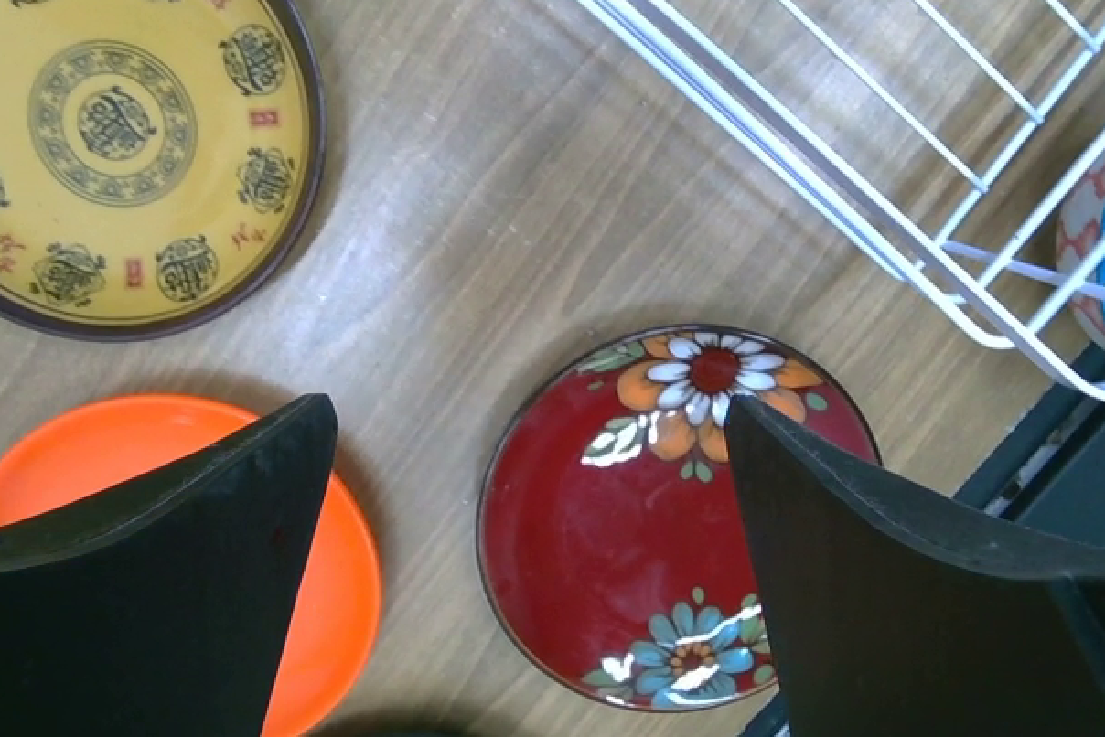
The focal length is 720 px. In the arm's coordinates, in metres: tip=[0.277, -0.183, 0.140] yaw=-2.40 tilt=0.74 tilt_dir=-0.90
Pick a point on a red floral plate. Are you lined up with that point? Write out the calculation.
Red floral plate: at (617, 573)
Spot straight below the gripper: (520, 324)
Offset right in the image ≈ 0.038 m
Offset up in the image ≈ -0.102 m
Image right, in the arm's axes = (cos(yaw), sin(yaw)) = (cos(-2.40), sin(-2.40)) = (-0.737, -0.675)
Image up, in the arm's axes = (-sin(yaw), cos(yaw)) = (0.675, -0.737)
Move = offset right · image right + offset up · image up = 0.038 · (-0.737, -0.675) + (-0.102) · (0.675, -0.737) = (-0.097, 0.050) m
Target = tip + move = (0.277, -0.183) + (-0.097, 0.050) = (0.180, -0.133) m
Length of the move = √((-0.097)² + 0.050²) = 0.109 m
Lined up (within 0.02 m)? 0.109 ≥ 0.02, so no
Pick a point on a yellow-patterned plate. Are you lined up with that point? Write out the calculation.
Yellow-patterned plate: at (145, 88)
Spot straight below the gripper: (520, 324)
Offset right in the image ≈ -0.127 m
Offset up in the image ≈ 0.085 m
Image right, in the arm's axes = (cos(yaw), sin(yaw)) = (cos(-2.40), sin(-2.40)) = (-0.737, -0.675)
Image up, in the arm's axes = (-sin(yaw), cos(yaw)) = (0.675, -0.737)
Move = offset right · image right + offset up · image up = -0.127 · (-0.737, -0.675) + 0.085 · (0.675, -0.737) = (0.151, 0.023) m
Target = tip + move = (0.277, -0.183) + (0.151, 0.023) = (0.428, -0.160) m
Length of the move = √(0.151² + 0.023²) = 0.153 m
Lined up (within 0.02 m)? 0.153 ≥ 0.02, so no
